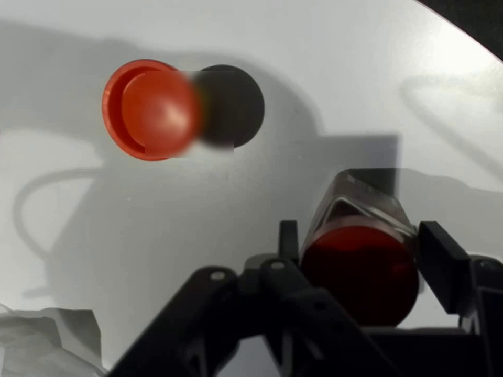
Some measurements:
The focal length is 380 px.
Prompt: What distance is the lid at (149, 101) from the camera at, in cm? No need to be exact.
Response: The lid at (149, 101) sits about 20 cm away.

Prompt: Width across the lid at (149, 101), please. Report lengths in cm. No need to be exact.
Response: roughly 5 cm

